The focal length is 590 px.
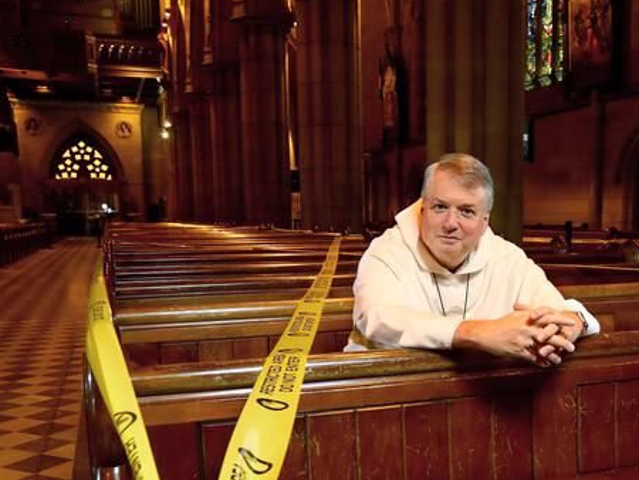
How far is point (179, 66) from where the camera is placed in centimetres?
2806

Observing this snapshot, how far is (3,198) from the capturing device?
1355 inches

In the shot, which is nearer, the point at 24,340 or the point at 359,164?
the point at 24,340

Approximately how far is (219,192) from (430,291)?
17.1m

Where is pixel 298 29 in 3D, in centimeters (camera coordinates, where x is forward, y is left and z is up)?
(1157, 41, 399)

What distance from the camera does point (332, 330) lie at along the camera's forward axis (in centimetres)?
295

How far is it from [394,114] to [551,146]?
706cm

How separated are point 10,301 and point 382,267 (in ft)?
33.2

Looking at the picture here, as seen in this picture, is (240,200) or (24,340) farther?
(240,200)

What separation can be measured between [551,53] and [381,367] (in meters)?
17.4

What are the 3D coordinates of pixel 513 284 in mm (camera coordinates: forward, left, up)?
(2219, -706, -167)

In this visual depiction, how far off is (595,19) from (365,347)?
1554cm

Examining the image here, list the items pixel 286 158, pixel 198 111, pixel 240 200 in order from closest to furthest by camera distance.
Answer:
pixel 286 158
pixel 240 200
pixel 198 111

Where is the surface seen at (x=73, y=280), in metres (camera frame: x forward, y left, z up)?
(13.48, 5.77, -0.95)

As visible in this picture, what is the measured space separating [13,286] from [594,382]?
43.2 feet

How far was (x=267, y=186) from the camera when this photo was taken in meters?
14.8

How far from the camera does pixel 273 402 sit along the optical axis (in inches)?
60.4

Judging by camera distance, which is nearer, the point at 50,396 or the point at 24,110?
the point at 50,396

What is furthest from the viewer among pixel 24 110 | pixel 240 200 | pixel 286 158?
pixel 24 110

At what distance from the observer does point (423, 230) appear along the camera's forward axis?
2.17m

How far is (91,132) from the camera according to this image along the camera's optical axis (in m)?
38.7

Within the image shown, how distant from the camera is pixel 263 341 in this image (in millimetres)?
2951

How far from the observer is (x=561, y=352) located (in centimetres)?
177
